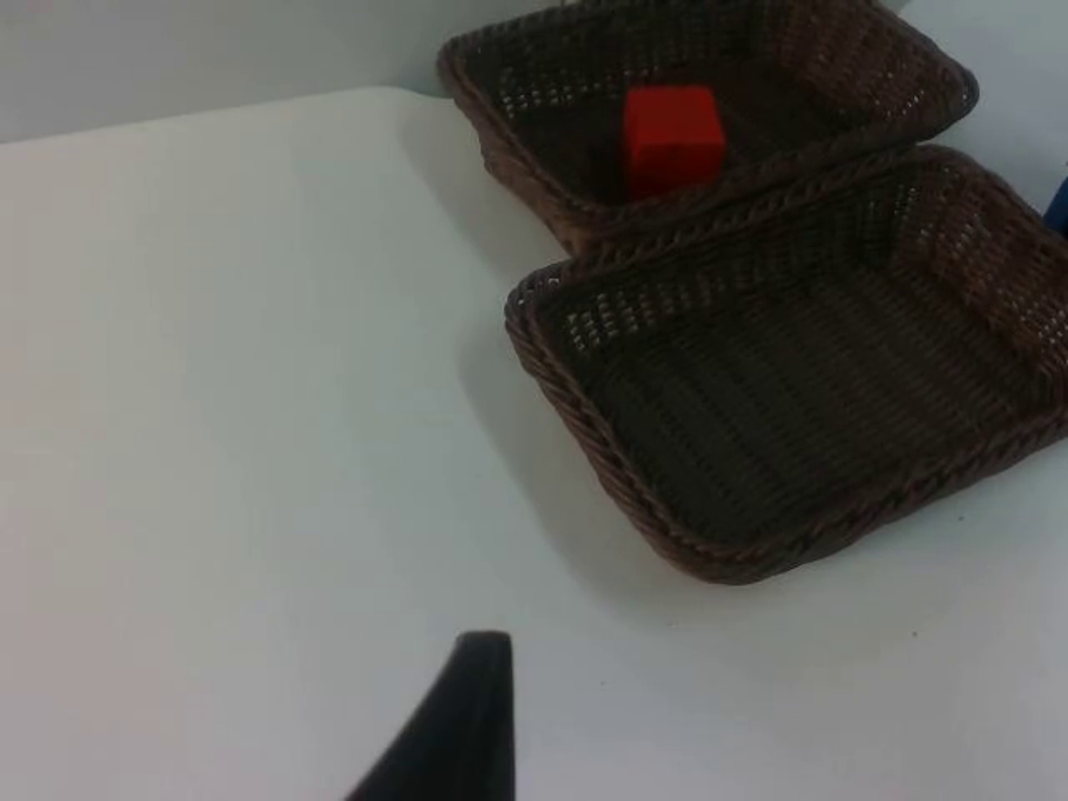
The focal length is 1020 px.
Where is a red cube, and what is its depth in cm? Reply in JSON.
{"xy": [673, 129], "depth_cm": 57.4}
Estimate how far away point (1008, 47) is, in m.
0.771
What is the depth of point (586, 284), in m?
0.515
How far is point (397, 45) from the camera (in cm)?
68.5
